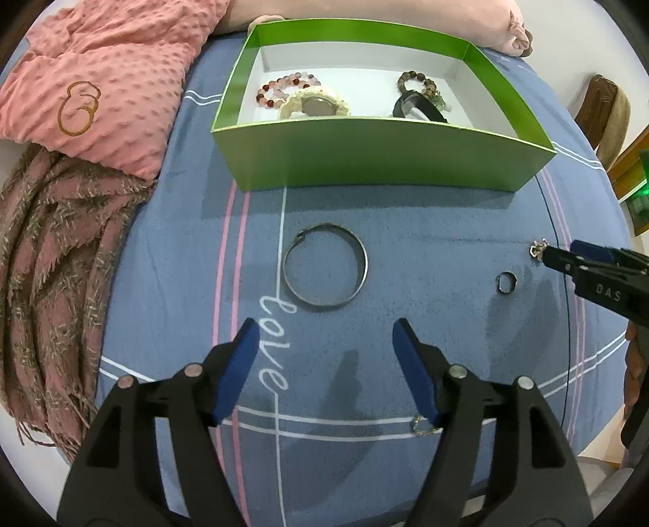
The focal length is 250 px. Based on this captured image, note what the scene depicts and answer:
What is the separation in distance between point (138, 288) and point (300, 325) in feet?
0.473

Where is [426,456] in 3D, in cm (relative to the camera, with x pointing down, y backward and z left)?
(14.9, -13.1, -7.7)

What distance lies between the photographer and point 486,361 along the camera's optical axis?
15.4 centimetres

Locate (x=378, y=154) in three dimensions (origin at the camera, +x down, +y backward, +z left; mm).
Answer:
(-71, -158, -37)

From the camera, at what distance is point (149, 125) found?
0.554 feet

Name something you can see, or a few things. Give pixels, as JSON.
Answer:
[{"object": "metal bangle", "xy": [326, 267]}]

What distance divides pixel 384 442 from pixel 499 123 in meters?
0.325

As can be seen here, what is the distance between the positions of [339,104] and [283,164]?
80 mm

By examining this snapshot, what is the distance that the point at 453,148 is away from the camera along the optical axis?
149mm

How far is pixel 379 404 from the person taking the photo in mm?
147

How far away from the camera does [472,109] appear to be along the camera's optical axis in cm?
23.1

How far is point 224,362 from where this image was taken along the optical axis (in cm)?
8.0

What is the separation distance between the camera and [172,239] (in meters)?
0.182

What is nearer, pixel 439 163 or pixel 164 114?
pixel 439 163

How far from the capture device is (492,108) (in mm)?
201

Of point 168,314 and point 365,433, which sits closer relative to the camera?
point 365,433

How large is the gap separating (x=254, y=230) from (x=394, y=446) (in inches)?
7.58

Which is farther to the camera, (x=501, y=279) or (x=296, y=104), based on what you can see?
(x=296, y=104)
